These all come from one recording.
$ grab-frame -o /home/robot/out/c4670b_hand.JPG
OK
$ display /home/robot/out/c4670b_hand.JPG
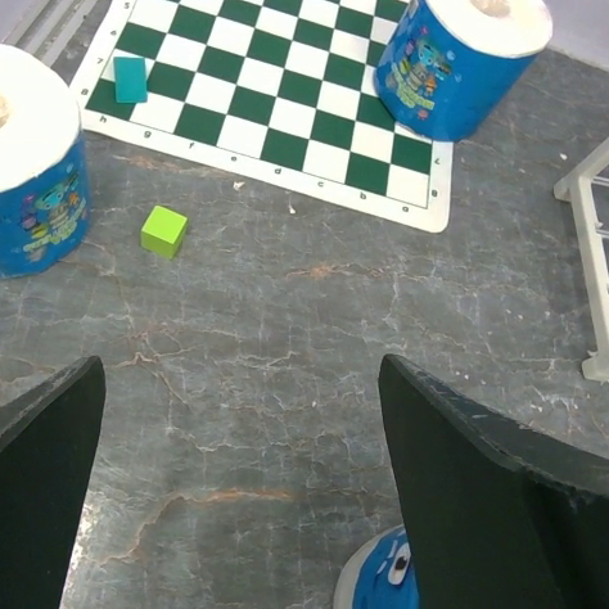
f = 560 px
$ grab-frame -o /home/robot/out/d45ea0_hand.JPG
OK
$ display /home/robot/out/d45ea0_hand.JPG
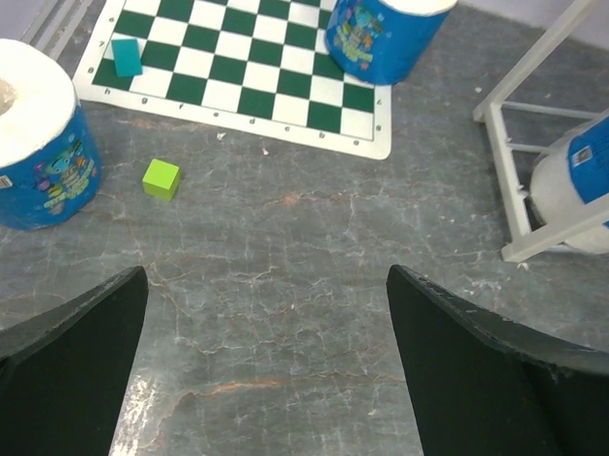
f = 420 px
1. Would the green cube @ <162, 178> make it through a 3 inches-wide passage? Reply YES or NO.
YES.
